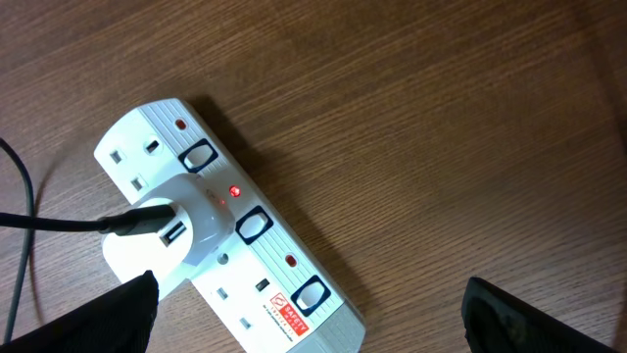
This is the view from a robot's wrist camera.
Along the gripper's forward direction, how far do the fingertips have left to the red light at (x=236, y=191) (cm)? A rough figure will do.
Answer:
10 centimeters
For alignment with the red light at (x=236, y=191), is a rightward move of the end effector required? (yes/no)
Answer:
no
What is the depth value of the white adapter at (x=227, y=246) (cm)? A rough figure will do.
Answer:
19 centimeters
What is the lateral distance, with direction, from the gripper tips to the white adapter at (x=227, y=246) (cm)? A rough figure will do.
Answer:
left: 5 centimeters
